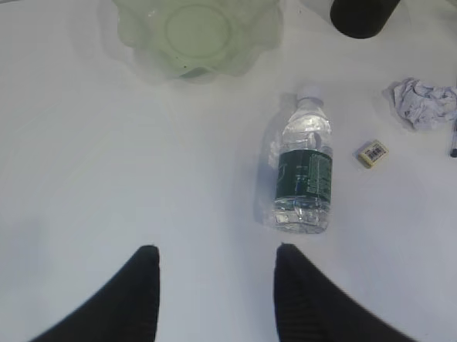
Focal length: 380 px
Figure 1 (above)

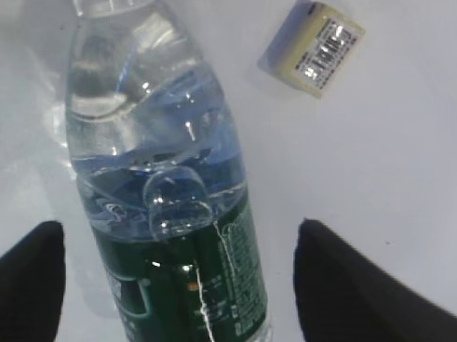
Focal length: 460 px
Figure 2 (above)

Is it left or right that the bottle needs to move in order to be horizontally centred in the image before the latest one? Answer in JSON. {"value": "left"}
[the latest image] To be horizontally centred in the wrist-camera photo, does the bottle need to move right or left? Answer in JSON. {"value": "right"}
